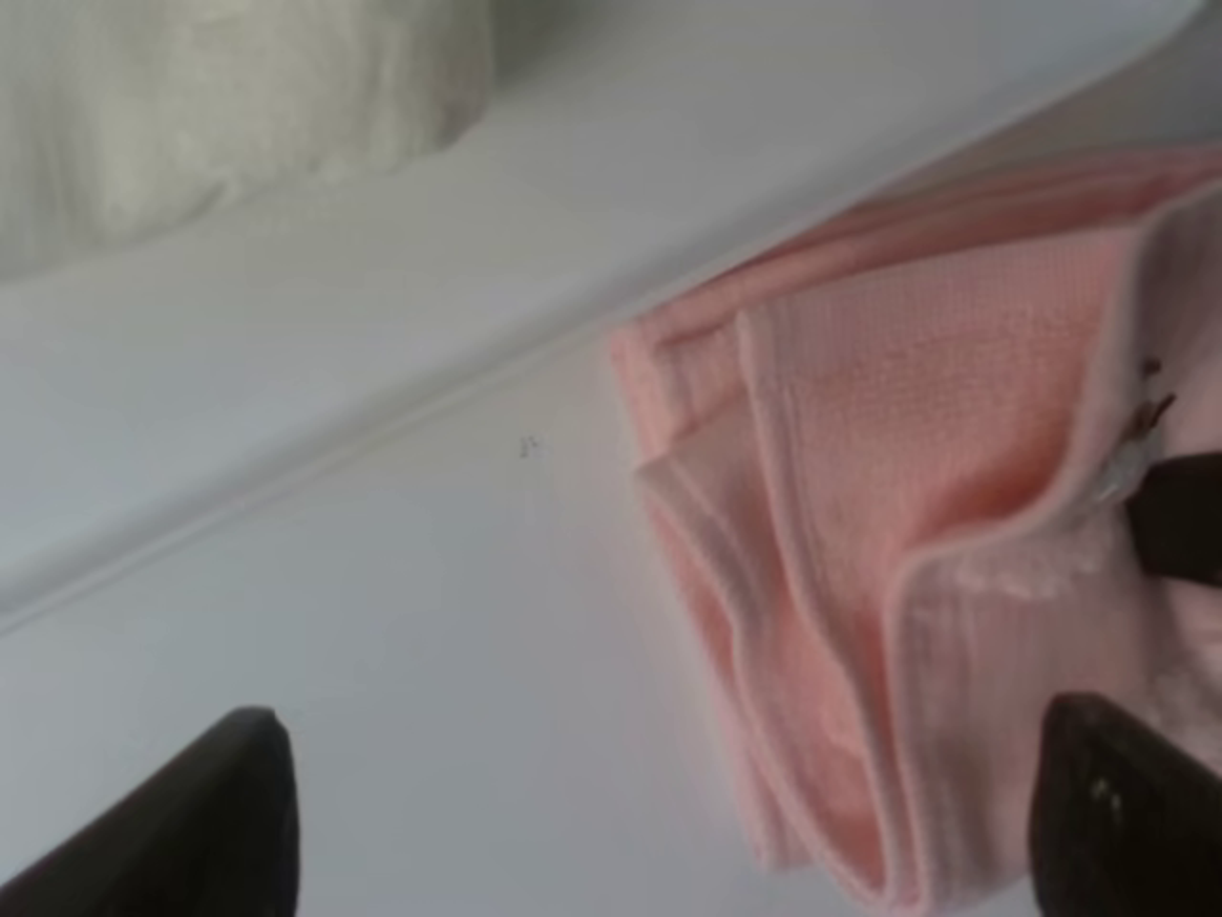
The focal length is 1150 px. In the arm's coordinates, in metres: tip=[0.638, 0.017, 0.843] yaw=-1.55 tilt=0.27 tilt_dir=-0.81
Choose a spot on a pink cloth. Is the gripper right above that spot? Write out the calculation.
Pink cloth: pixel (884, 415)
Where the gripper would land: (527, 496)
Error right in the image: about 0.065 m
Error up in the image: about 0.018 m
Image right, in the arm's axes = (cos(yaw), sin(yaw)) = (cos(-1.55), sin(-1.55)) = (0.021, -1.000)
Image up, in the arm's axes = (-sin(yaw), cos(yaw)) = (1.000, 0.021)
Move = error right * image right + error up * image up = 0.065 * (0.021, -1.000) + 0.018 * (1.000, 0.021) = (0.019, -0.065) m
Goal = tip + move = (0.638, 0.017) + (0.019, -0.065) = (0.657, -0.048) m
Length of the move = sqrt(0.019^2 + (-0.065)^2) = 0.068 m
Lined up (within 0.02 m)? 0.068 >= 0.02, so no
